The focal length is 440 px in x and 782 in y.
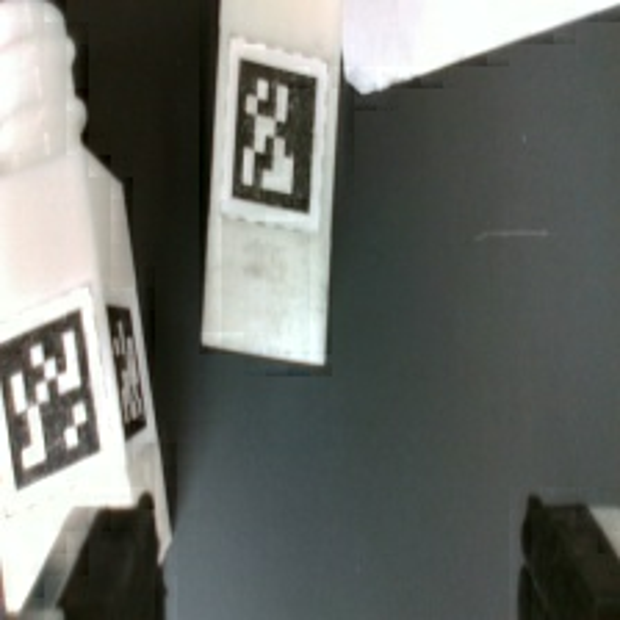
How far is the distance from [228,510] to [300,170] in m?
0.066

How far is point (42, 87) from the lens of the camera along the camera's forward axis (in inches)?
4.16

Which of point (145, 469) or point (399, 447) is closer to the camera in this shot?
point (145, 469)

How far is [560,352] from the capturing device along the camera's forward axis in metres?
0.149

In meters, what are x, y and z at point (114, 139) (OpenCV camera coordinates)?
(-0.061, -0.029, 0.135)

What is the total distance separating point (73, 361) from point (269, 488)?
0.200ft

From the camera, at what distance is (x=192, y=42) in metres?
0.138

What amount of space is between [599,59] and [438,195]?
6.4 centimetres

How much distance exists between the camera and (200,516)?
136mm

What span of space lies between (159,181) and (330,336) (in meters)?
0.060

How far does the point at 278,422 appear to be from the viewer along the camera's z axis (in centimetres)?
13.9

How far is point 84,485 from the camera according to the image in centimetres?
10.2

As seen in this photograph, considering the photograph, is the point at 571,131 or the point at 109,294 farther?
the point at 571,131

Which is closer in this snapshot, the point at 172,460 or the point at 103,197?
the point at 103,197

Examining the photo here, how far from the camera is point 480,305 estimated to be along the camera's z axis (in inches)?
5.76

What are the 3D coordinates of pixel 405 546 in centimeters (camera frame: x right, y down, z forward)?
(3.0, 4.4, 14.3)

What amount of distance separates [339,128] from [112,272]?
0.072m

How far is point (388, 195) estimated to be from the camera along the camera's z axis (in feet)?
0.471

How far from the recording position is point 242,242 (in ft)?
0.351

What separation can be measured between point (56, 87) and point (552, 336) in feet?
0.504

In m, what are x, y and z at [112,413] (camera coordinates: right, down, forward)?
(-0.047, 0.014, 0.103)
